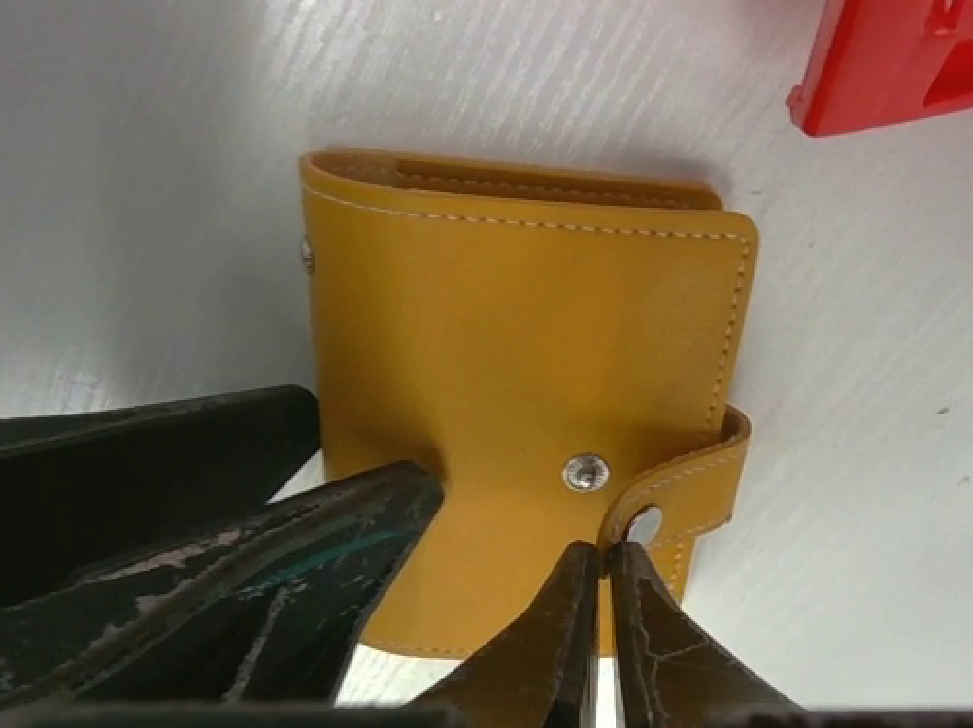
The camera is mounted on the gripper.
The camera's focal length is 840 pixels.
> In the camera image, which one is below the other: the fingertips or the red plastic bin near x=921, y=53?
The fingertips.
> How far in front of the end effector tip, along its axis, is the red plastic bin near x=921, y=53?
Approximately 1.9 centimetres.
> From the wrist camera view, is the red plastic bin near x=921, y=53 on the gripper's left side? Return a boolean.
False
